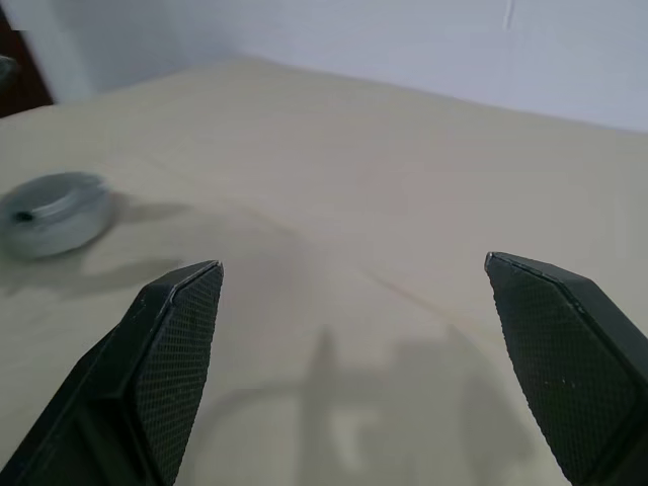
Operator: the spot at pixel x=95, y=183 or the spot at pixel x=165, y=311 nearer to camera
Robot: The spot at pixel x=165, y=311
Operator: What's the depth to the spot at pixel x=204, y=362? Use centimeters. Round it.
Robot: 9 centimetres
Operator: What's the camera's distance to the spot at pixel x=596, y=341? Use centimeters. Round it.
Robot: 6 centimetres
Operator: How far into the scene is the spot at pixel x=611, y=419, counting from the camera? Use centimeters. Round it.
Robot: 6 centimetres
Operator: Is distance camera to the spot at pixel x=151, y=434 smaller than 12 centimetres? Write 1 for yes and 0 for no.
Robot: 1
